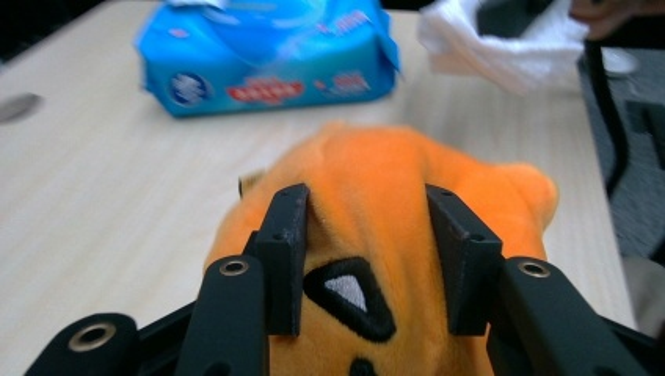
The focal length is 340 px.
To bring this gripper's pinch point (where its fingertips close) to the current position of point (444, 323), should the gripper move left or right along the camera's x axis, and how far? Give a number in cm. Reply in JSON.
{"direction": "right", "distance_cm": 1.8}

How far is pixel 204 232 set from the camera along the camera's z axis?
0.224m

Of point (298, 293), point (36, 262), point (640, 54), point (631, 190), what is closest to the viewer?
point (298, 293)

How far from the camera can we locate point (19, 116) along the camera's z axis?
1.077 ft

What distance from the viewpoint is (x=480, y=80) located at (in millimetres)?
302

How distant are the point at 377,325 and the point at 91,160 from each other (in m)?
0.292

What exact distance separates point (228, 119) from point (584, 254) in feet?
0.899

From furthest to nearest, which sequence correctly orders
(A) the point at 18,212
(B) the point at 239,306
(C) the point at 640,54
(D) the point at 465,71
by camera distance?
1. (C) the point at 640,54
2. (A) the point at 18,212
3. (D) the point at 465,71
4. (B) the point at 239,306

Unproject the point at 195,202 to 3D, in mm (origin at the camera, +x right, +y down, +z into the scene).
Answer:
(-97, 10, 241)

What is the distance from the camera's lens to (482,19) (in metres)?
0.124

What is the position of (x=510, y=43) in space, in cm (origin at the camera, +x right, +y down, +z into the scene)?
(6.5, -5.3, 12.3)

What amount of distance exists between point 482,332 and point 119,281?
211mm

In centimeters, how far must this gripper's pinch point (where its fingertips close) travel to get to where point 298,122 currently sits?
18.6

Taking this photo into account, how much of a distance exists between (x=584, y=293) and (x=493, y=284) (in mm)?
148

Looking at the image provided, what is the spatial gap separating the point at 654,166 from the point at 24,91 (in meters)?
1.487

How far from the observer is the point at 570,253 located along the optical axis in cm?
19.5

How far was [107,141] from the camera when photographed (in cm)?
29.2

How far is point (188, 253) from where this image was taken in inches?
8.49

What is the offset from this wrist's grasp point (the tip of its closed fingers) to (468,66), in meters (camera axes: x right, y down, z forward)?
(0.043, -0.054, 0.017)

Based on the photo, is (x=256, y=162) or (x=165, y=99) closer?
(x=256, y=162)

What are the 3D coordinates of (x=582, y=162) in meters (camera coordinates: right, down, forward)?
(0.174, -0.018, 0.236)

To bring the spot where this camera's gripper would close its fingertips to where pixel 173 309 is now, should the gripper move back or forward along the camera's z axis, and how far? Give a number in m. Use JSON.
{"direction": "forward", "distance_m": 0.080}

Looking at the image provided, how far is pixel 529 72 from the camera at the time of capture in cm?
12.8

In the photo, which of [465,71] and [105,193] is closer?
[465,71]

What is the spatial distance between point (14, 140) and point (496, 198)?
1.295 feet

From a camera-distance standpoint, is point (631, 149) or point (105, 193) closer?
point (105, 193)

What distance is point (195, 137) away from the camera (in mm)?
286
